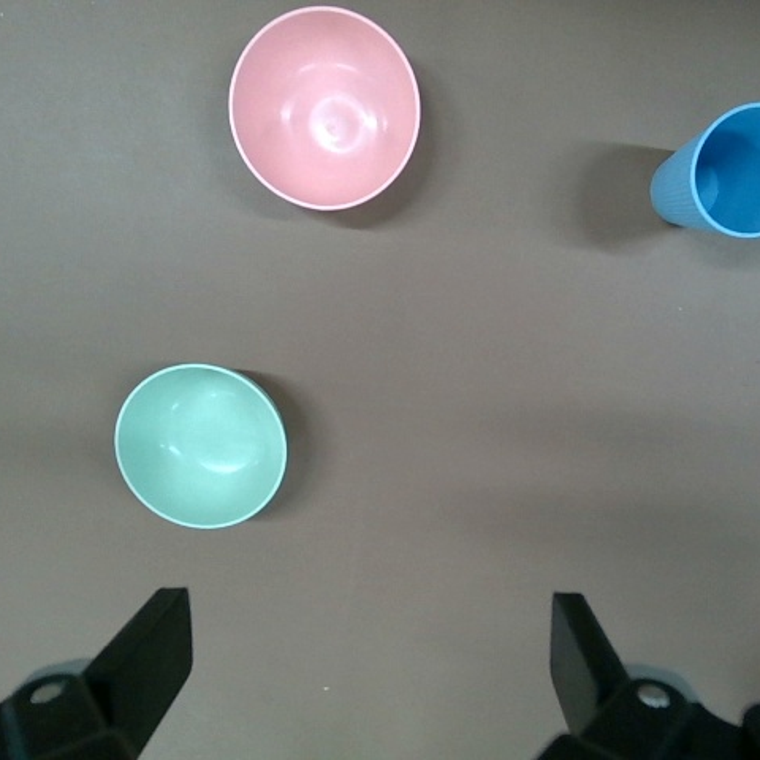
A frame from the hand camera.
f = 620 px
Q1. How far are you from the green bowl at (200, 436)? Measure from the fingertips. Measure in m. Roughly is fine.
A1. 0.40 meters

